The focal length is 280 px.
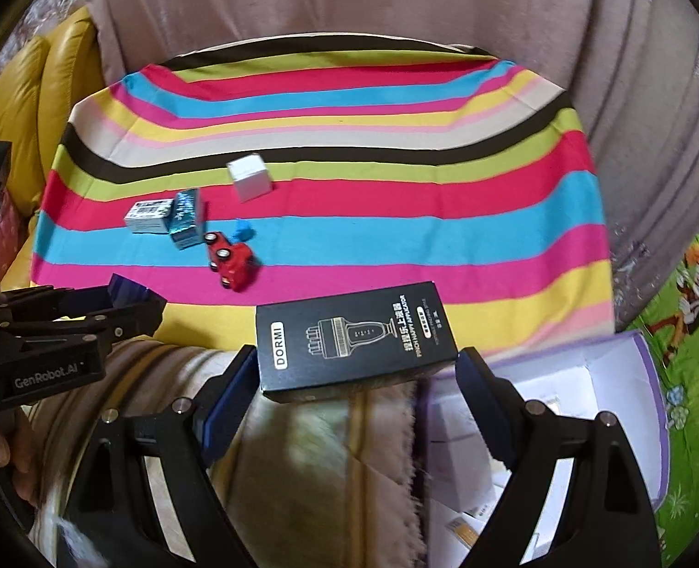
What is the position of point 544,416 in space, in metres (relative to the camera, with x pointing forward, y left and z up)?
(0.062, -0.057, -0.040)

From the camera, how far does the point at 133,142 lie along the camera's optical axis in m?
0.379

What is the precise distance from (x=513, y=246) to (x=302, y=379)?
25.6 centimetres

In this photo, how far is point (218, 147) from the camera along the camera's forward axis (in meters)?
0.383

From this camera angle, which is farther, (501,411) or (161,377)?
(161,377)

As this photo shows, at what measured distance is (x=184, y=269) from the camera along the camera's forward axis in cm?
25.0

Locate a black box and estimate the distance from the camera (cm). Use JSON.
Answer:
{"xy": [355, 339], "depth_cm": 10.8}

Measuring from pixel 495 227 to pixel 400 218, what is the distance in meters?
0.106

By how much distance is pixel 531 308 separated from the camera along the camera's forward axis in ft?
0.724

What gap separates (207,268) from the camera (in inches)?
9.88

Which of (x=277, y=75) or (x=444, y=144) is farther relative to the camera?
(x=277, y=75)

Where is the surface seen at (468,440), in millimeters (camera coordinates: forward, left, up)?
(185, -92, -125)

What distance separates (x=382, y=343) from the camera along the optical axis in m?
0.108

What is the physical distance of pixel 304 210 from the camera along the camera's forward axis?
295 millimetres

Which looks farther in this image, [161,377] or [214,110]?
[214,110]

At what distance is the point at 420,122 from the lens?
423 millimetres

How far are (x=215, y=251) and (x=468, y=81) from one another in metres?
0.558

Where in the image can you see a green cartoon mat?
[686,315]

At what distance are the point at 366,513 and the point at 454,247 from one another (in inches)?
9.50
